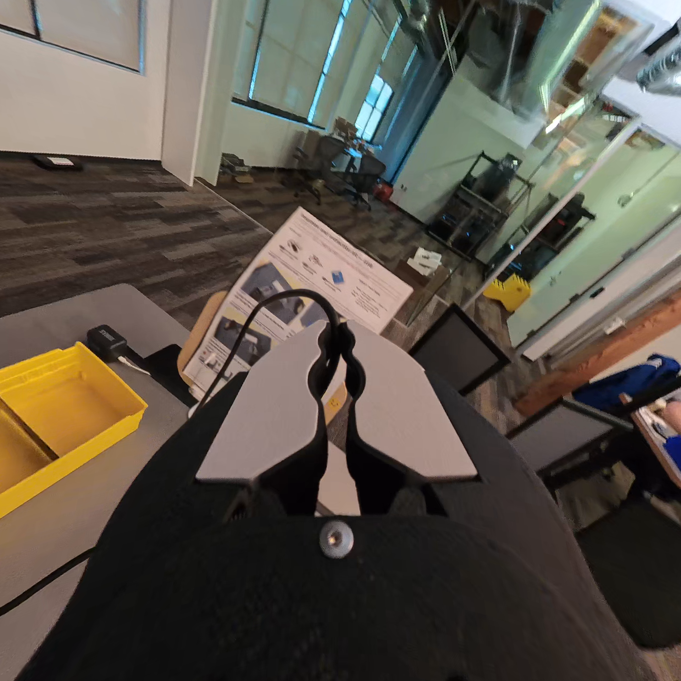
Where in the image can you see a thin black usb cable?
(283, 296)

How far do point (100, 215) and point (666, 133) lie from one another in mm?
4744

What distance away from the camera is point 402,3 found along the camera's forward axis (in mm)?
4807

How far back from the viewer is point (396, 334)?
2.831m

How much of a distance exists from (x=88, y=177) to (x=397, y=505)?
3.423m

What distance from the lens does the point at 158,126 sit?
2.831 m

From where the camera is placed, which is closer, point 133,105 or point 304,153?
point 133,105

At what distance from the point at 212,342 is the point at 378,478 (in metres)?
0.587

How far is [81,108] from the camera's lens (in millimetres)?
2264

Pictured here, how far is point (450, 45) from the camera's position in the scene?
435.0cm

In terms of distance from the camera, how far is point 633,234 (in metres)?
3.183

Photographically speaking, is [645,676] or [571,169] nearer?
[645,676]

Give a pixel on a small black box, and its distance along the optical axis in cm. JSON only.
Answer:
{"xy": [106, 341], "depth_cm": 67.5}

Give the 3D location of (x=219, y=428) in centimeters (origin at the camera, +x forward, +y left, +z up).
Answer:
(7.6, 3.2, -2.3)

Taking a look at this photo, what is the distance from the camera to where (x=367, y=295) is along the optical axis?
1.803ft

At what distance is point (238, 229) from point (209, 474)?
3232mm

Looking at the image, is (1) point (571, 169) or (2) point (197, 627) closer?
(2) point (197, 627)

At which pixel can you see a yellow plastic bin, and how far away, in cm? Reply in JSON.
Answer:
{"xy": [73, 405], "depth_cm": 60.8}

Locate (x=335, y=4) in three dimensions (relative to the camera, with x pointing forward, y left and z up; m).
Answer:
(3.809, 0.073, 4.475)

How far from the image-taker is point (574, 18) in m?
2.669
